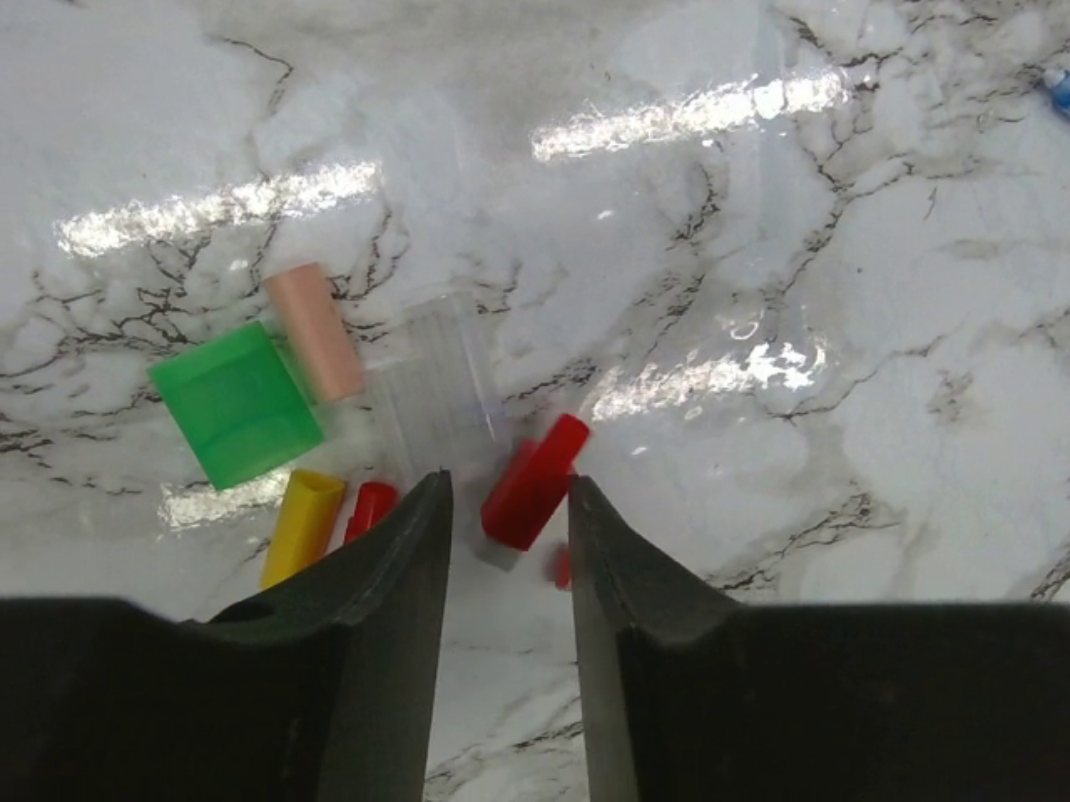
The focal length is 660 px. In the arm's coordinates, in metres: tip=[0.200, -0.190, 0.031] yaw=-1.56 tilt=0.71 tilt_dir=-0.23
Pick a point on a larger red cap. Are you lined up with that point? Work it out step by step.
Larger red cap: pixel (535, 482)
Spot straight below the gripper: (504, 478)
Error right in the image ≈ 0.007 m
Error up in the image ≈ 0.000 m
Image right, in the arm's axes = (cos(yaw), sin(yaw)) = (cos(-1.56), sin(-1.56)) = (0.011, -1.000)
Image up, in the arm's axes = (-sin(yaw), cos(yaw)) = (1.000, 0.011)
Move = error right × image right + error up × image up = 0.007 × (0.011, -1.000) + 0.000 × (1.000, 0.011) = (0.000, -0.007) m
New position = tip + move = (0.200, -0.190) + (0.000, -0.007) = (0.200, -0.197) m
Length of the move = √(0.000² + (-0.007)²) = 0.007 m
Lined up (within 0.02 m)? 0.007 < 0.02, so yes
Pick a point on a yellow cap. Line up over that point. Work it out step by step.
Yellow cap: pixel (303, 523)
Spot straight below the gripper: (504, 478)
Error right in the image ≈ -0.047 m
Error up in the image ≈ -0.007 m
Image right, in the arm's axes = (cos(yaw), sin(yaw)) = (cos(-1.56), sin(-1.56)) = (0.011, -1.000)
Image up, in the arm's axes = (-sin(yaw), cos(yaw)) = (1.000, 0.011)
Move = error right × image right + error up × image up = -0.047 × (0.011, -1.000) + (-0.007) × (1.000, 0.011) = (-0.008, 0.047) m
New position = tip + move = (0.200, -0.190) + (-0.008, 0.047) = (0.192, -0.143) m
Length of the move = √((-0.008)² + 0.047²) = 0.048 m
Lined up to begin with (within 0.02 m)? 0.048 ≥ 0.02, so no
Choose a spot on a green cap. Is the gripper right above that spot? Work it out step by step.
Green cap: pixel (234, 405)
Spot straight below the gripper: (504, 478)
Error right in the image ≈ -0.059 m
Error up in the image ≈ 0.022 m
Image right, in the arm's axes = (cos(yaw), sin(yaw)) = (cos(-1.56), sin(-1.56)) = (0.011, -1.000)
Image up, in the arm's axes = (-sin(yaw), cos(yaw)) = (1.000, 0.011)
Move = error right × image right + error up × image up = -0.059 × (0.011, -1.000) + 0.022 × (1.000, 0.011) = (0.021, 0.059) m
New position = tip + move = (0.200, -0.190) + (0.021, 0.059) = (0.221, -0.131) m
Length of the move = √(0.021² + 0.059²) = 0.063 m
Lined up (within 0.02 m)? 0.063 ≥ 0.02, so no
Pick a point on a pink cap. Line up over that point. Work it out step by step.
Pink cap: pixel (315, 331)
Spot straight below the gripper: (504, 478)
Error right in the image ≈ -0.042 m
Error up in the image ≈ 0.036 m
Image right, in the arm's axes = (cos(yaw), sin(yaw)) = (cos(-1.56), sin(-1.56)) = (0.011, -1.000)
Image up, in the arm's axes = (-sin(yaw), cos(yaw)) = (1.000, 0.011)
Move = error right × image right + error up × image up = -0.042 × (0.011, -1.000) + 0.036 × (1.000, 0.011) = (0.036, 0.042) m
New position = tip + move = (0.200, -0.190) + (0.036, 0.042) = (0.236, -0.148) m
Length of the move = √(0.036² + 0.042²) = 0.055 m
Lined up to begin with (within 0.02 m)? 0.055 ≥ 0.02, so no
